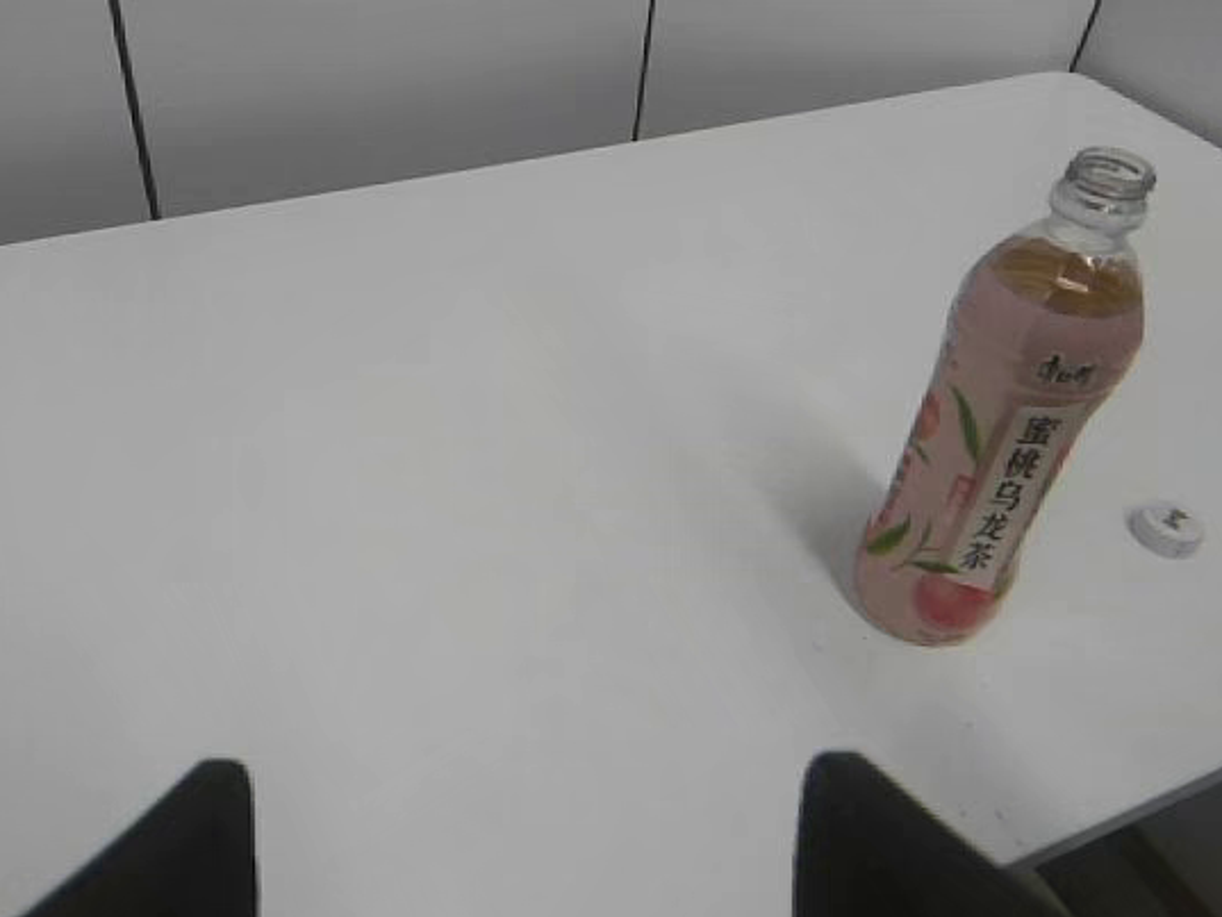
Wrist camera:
Q: Turning the photo upside down by flipping it top to bottom, on which side would the white cap at pixel (1163, 524) appear, left or right?
[A] right [B] left
A: A
Q: If this photo were mirrored left to right, would the bottle at pixel (1045, 319) end up on the left half?
[A] no [B] yes
A: B
Q: Suppose a robot must pull the white cap at pixel (1163, 524), not push it, so it ends up further off-centre in the image. Which side of the white cap at pixel (1163, 524) should the gripper hold, right or left?
[A] right [B] left
A: A
